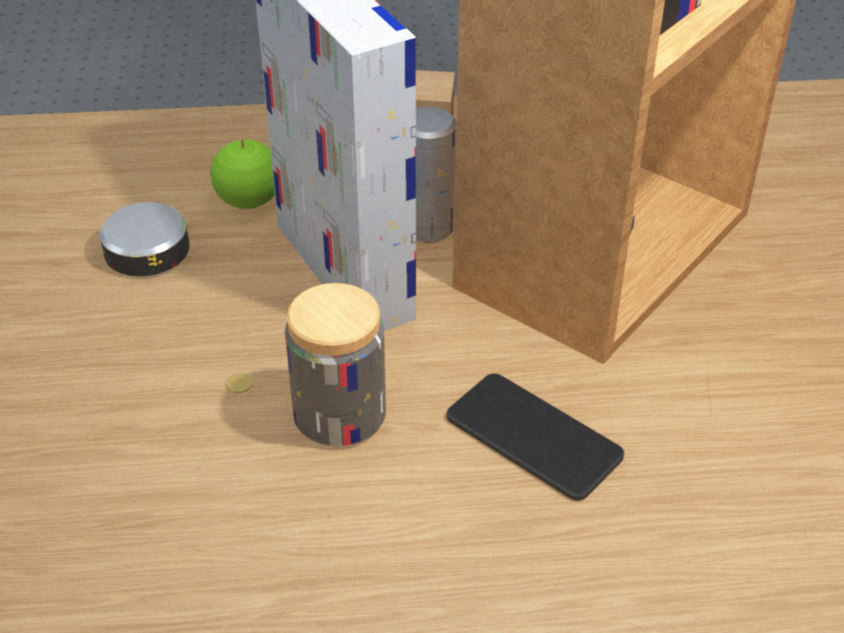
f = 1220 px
If I'm looking through this camera, how far away is the jar at x=336, y=363? Answer: 96.6 cm, roughly.
Is the spot at x=682, y=504 more in the foreground than the can at x=144, y=240? Reply YES or NO. Answer: YES
Depth estimate for the spot at x=312, y=177, please. Answer: Maybe 111.1 cm.
From the camera, how far is the box at x=344, y=143? Answer: 101.0 cm.
The spot at x=429, y=459 is how far from the camera? Answer: I'd say 102.7 cm.
Which lies at a shorter distance from the camera: the spot at x=686, y=541 or the spot at x=747, y=143? Answer: I'd say the spot at x=686, y=541.
Is the spot at x=19, y=496 at less than 200 cm from the camera? Reply YES or NO. Answer: YES
Depth reading at the spot at x=355, y=323? Answer: That's 97.1 cm.
